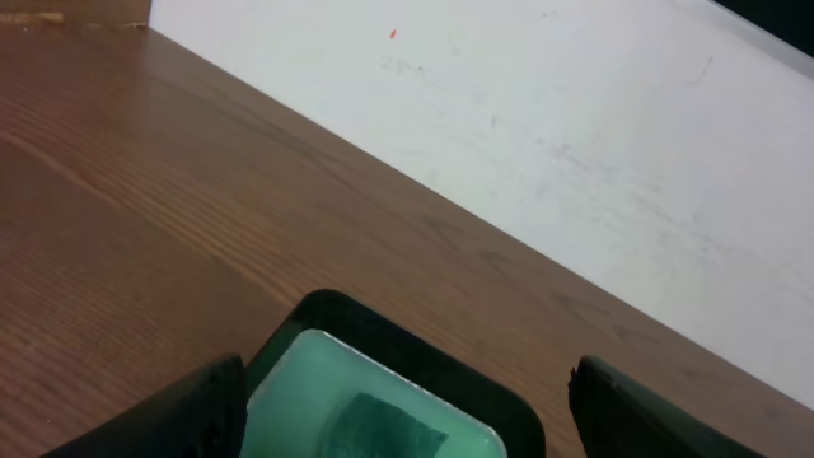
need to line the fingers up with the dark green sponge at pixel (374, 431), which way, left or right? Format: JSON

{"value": "left"}

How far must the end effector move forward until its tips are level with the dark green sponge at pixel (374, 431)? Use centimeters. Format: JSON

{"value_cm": 10.8}

